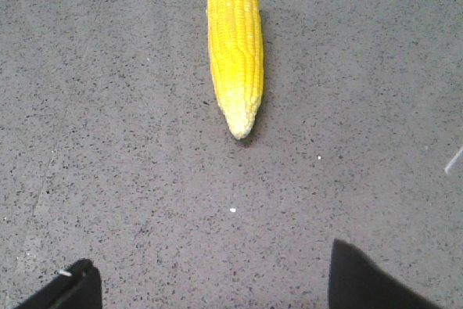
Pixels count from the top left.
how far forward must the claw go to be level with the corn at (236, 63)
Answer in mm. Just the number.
235
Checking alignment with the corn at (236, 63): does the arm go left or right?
right
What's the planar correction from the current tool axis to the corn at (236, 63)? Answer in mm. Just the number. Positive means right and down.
(17, -48)
